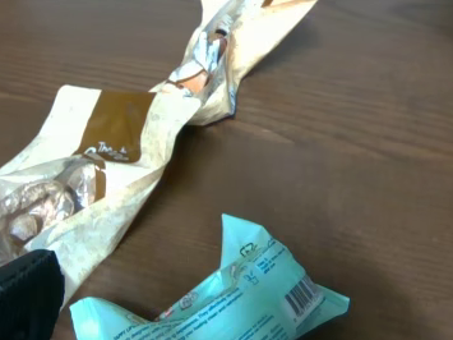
To be level with the teal pack at (258, 304), the gripper must still advance 64 millimetres.
The horizontal and vertical correction to target the teal pack at (258, 304) is 2 millimetres right and 83 millimetres down.
